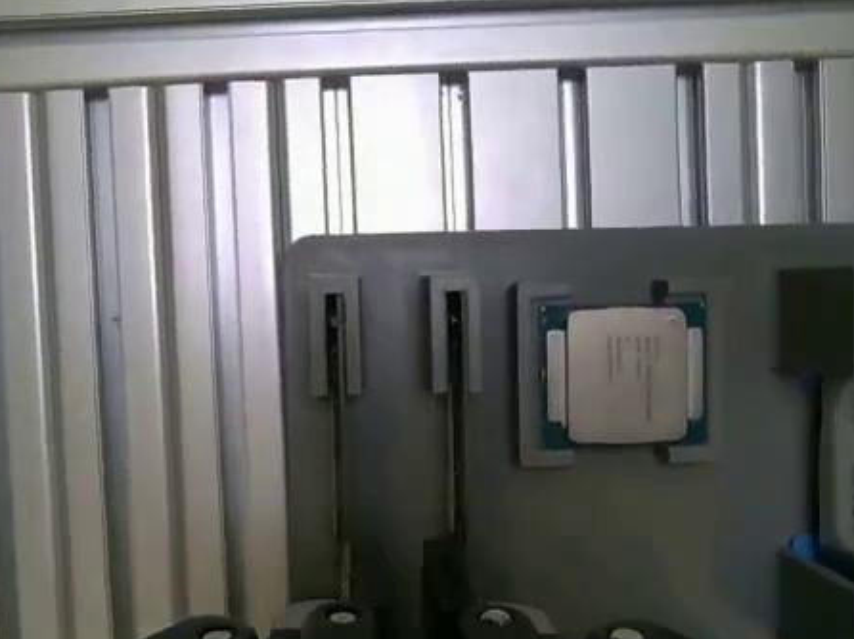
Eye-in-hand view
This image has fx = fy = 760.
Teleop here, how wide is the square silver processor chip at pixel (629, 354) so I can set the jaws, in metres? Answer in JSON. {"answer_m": 0.038}
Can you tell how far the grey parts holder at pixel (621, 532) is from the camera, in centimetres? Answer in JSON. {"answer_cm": 24.7}
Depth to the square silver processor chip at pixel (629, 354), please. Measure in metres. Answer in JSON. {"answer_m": 0.232}
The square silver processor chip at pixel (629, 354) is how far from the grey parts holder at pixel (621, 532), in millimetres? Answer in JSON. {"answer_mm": 61}
